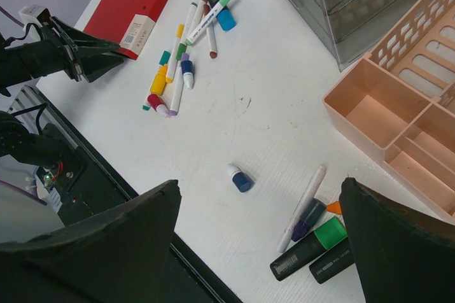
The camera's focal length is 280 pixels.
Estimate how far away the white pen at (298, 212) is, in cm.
36.5
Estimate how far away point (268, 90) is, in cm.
42.3
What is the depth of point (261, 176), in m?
0.392
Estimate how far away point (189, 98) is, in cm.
48.5
